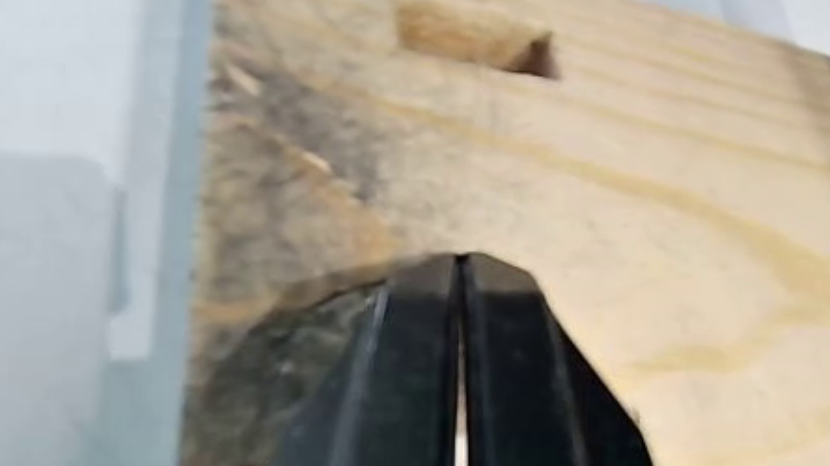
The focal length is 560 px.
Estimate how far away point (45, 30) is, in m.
0.112
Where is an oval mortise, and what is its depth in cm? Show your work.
Position in the image: (465, 34)
Endpoints: (396, 18), (552, 52)
Size in the image = sqrt((552 - 396)**2 + (52 - 18)**2) = 160 px
Real size ~ 3.8 cm
Depth = focal length * real size / size in the image = 560 * 3.8 / 160 = 13.3 cm
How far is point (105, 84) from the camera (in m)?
0.112
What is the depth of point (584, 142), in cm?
12.6
